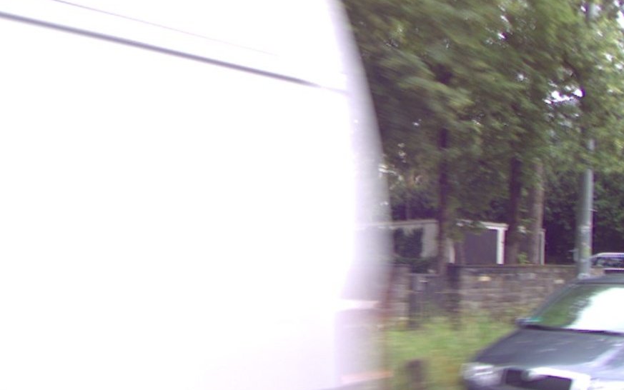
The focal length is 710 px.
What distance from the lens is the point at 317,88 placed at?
7.23ft

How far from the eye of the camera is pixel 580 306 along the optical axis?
7.49 metres

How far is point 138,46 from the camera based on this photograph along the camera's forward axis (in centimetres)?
160

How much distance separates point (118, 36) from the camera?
1.56 metres

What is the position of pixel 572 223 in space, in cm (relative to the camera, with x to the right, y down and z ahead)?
(966, 115, 2868)

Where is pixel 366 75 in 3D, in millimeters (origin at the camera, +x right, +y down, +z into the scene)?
(166, -379, 2462)

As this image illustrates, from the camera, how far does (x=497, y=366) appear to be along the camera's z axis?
5.90m

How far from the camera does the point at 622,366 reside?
5.21m

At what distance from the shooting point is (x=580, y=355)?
5.47m

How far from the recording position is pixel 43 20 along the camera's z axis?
1.53 m

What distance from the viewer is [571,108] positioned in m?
17.0

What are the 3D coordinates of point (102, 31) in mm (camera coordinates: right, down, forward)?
(-465, -348, 1549)
